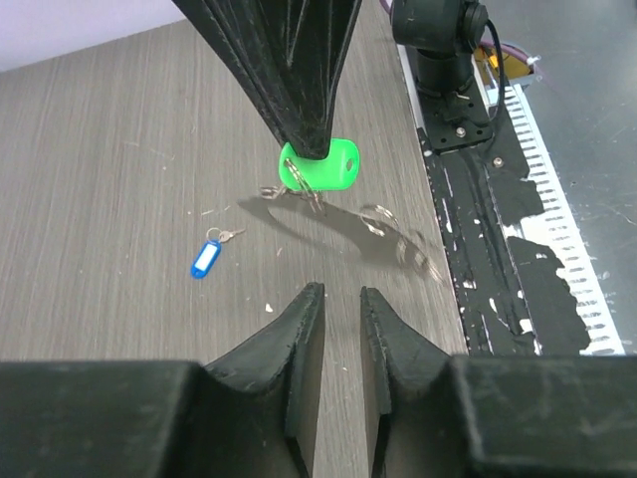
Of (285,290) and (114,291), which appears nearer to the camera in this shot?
(285,290)

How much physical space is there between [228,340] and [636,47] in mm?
562

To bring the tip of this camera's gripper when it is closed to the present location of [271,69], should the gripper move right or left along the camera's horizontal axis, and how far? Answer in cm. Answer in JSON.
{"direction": "left", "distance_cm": 2.3}

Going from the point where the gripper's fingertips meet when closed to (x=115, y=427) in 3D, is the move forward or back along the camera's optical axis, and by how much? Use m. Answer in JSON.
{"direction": "back", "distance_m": 0.117}

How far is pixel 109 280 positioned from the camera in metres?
0.53

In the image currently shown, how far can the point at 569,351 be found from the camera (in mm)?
358

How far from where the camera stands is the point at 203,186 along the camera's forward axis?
555mm

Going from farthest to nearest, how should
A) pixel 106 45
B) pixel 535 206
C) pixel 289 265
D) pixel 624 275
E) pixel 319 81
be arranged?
pixel 106 45 > pixel 289 265 > pixel 535 206 > pixel 624 275 > pixel 319 81

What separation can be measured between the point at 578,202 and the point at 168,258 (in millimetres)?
455

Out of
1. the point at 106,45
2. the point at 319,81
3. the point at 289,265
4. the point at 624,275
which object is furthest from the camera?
the point at 106,45

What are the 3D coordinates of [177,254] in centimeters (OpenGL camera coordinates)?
(-16.6, -1.8, -52.1)

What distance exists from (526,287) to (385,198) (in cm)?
17.2

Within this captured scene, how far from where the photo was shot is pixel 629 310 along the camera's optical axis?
14.11 inches

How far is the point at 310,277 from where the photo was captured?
46.1 cm

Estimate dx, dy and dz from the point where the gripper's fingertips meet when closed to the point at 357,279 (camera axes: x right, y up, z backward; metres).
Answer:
(0.034, -0.023, -0.295)

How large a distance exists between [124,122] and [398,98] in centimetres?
40.0

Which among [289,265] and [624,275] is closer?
[624,275]

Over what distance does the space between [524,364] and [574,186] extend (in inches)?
18.12

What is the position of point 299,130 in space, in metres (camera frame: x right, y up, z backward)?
(-0.007, 0.040, -0.160)

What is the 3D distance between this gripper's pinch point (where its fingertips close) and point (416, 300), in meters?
0.29

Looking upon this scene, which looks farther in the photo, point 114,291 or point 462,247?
point 114,291

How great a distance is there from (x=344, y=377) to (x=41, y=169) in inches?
21.53

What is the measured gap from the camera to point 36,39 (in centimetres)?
76.3

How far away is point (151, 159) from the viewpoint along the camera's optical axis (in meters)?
0.60

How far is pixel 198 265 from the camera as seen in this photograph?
50.2cm

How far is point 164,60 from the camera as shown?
2.247ft

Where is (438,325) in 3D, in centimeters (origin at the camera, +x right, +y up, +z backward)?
(11.5, -8.2, -40.2)
